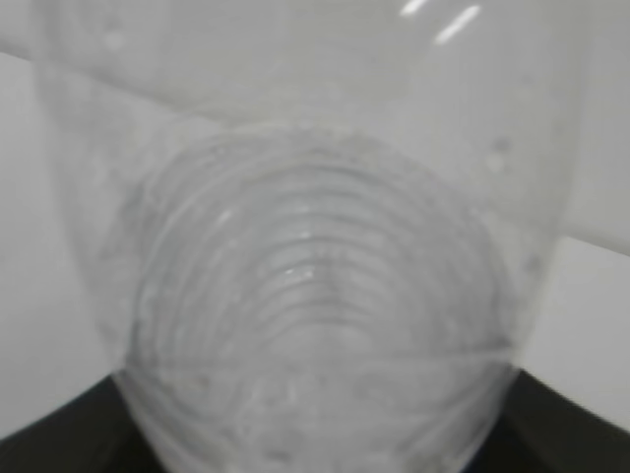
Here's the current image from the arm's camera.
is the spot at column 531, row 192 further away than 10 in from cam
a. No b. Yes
b
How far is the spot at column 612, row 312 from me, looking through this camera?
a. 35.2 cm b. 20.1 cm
a
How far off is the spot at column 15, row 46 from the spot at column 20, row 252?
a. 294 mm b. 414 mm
a
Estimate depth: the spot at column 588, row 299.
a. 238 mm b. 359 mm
b
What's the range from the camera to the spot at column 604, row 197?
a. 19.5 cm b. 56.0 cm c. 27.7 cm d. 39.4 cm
d
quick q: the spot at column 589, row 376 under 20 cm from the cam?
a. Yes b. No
b
